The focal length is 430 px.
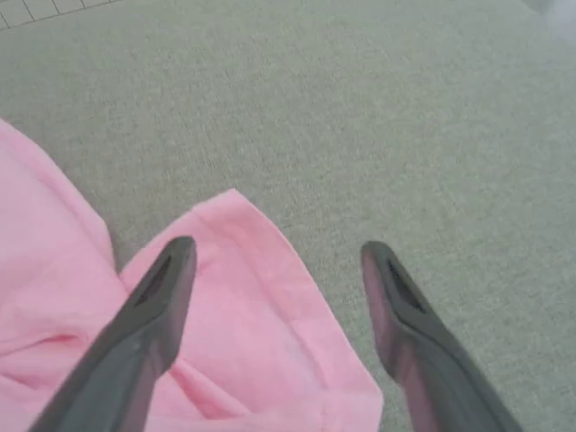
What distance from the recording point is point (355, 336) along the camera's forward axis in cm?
18.2

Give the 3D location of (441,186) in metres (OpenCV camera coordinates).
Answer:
(0.082, -0.016, 0.234)

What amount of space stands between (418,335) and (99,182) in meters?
0.212

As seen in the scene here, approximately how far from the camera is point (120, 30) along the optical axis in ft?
1.153

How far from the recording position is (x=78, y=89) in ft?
0.982

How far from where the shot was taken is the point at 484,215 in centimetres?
22.1

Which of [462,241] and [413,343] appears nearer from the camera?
[413,343]

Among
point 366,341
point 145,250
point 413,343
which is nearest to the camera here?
point 413,343

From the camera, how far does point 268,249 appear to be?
0.669 ft

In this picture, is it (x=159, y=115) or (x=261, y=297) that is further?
(x=159, y=115)

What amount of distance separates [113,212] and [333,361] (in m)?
0.140

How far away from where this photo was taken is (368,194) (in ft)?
0.761

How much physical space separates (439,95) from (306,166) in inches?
4.23

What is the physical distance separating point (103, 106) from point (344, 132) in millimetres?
165

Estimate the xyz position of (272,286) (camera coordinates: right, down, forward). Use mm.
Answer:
(-7, 32, 195)

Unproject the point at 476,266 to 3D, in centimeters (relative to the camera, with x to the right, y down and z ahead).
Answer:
(8.7, 2.3, 20.3)

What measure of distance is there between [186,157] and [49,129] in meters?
0.101

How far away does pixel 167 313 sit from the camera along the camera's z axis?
0.278 feet

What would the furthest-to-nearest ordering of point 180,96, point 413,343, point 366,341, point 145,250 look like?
point 180,96, point 145,250, point 366,341, point 413,343

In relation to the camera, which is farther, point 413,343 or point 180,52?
point 180,52

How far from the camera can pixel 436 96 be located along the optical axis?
0.922 feet

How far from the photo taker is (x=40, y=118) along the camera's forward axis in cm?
27.8

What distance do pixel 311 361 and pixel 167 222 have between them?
10.3 centimetres
